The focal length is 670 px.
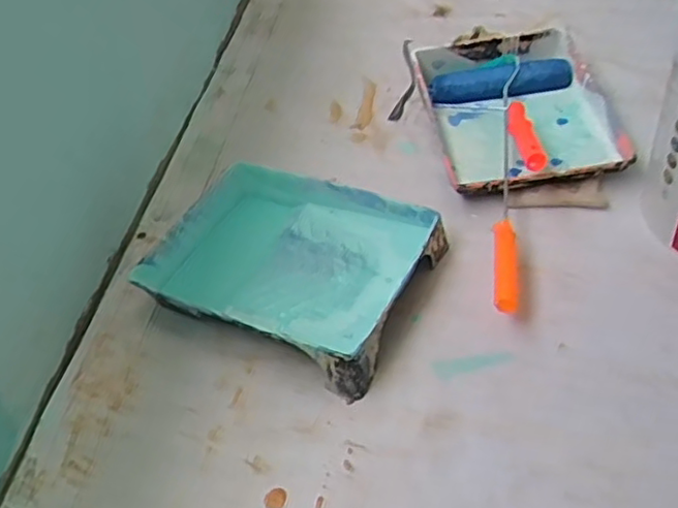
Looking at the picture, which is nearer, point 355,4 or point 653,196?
point 653,196

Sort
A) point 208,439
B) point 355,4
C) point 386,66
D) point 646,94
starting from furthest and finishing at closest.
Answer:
1. point 355,4
2. point 386,66
3. point 646,94
4. point 208,439

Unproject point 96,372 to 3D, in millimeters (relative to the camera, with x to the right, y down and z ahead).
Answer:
(-305, 149, 846)

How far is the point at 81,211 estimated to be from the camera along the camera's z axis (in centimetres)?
93.9

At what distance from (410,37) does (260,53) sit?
0.942 feet

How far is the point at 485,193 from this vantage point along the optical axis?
94.6 cm

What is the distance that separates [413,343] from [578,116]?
0.484 meters

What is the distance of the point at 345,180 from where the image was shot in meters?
1.061

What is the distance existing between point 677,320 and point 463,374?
25.7 centimetres

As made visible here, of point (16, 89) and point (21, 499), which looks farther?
point (16, 89)

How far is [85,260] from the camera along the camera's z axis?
92.1 cm

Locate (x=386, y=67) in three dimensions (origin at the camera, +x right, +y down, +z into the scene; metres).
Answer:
(0.085, -0.337, 1.216)

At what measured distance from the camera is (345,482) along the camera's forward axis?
70.8cm

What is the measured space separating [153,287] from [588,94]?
2.343 feet

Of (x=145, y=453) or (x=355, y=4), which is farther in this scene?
(x=355, y=4)

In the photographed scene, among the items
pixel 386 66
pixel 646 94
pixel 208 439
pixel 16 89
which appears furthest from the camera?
pixel 386 66

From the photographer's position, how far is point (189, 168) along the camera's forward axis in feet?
3.559

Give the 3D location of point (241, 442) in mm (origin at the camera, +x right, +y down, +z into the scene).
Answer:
(-110, 213, 759)

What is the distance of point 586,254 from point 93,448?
655 millimetres

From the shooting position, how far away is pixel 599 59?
3.820 feet

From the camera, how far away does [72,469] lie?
29.80 inches

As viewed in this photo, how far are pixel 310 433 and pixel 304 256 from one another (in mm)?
243

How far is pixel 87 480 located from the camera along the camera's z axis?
745 millimetres
